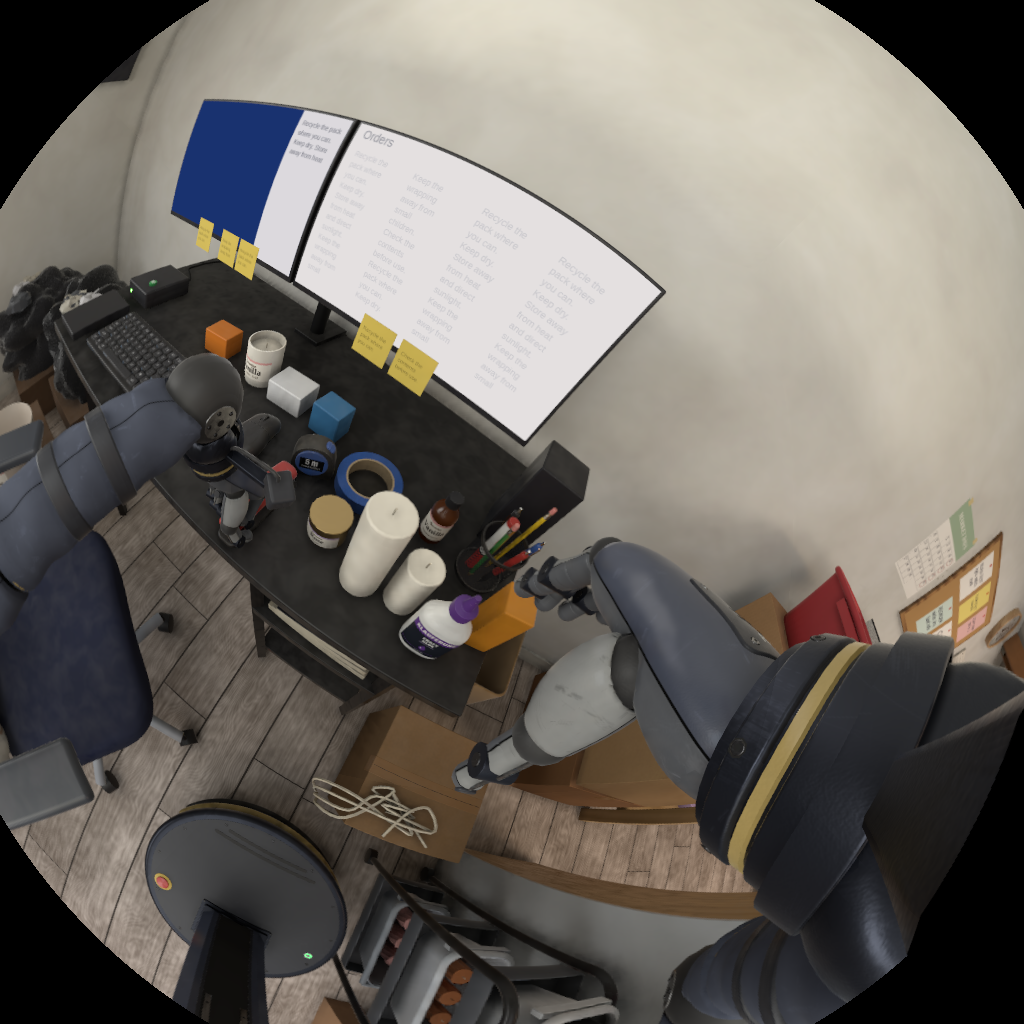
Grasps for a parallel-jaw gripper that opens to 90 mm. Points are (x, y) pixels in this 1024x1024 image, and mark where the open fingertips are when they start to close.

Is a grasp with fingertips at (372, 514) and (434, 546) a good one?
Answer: No

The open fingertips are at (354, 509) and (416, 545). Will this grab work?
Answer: Yes

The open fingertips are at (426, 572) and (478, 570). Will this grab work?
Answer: No

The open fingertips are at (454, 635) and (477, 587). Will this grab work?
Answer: Yes

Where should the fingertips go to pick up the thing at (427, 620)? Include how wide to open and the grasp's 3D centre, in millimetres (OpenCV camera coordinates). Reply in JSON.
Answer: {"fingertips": [[447, 588], [483, 627]], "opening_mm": 58, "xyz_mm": [-50, 104, 373]}

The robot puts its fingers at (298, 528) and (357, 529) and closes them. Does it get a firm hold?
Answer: Yes

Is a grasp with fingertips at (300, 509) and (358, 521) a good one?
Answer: Yes

